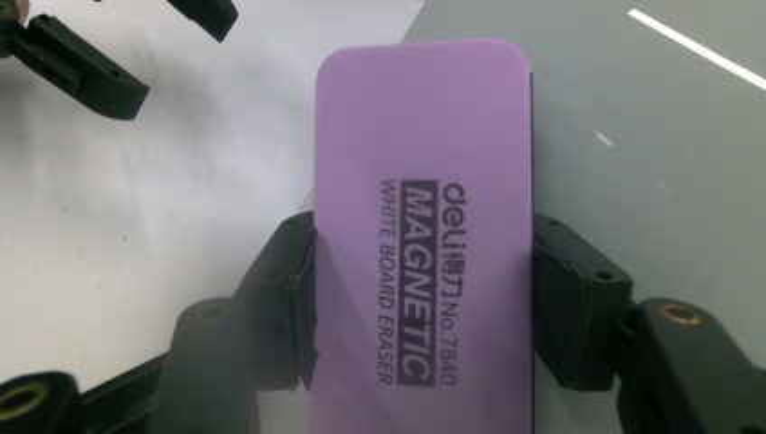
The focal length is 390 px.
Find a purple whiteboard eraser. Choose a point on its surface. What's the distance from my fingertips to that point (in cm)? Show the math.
Where the fingertips would meet: pixel (413, 239), depth ≈ 11.2 cm
Purple whiteboard eraser: pixel (423, 185), depth ≈ 8.5 cm
Forward = object depth − fingertip depth = 8.5 − 11.2 = -2.7 cm
Right of the fingertips ≈ 0.0 cm
Down from the fingertips ≈ -1.3 cm
Distance = √(forward² + right² + down²) = √((-2.7)² + 0.0² + (-1.3)²) = 3.0 cm
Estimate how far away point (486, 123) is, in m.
0.08
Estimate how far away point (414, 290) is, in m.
0.09
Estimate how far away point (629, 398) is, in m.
0.07
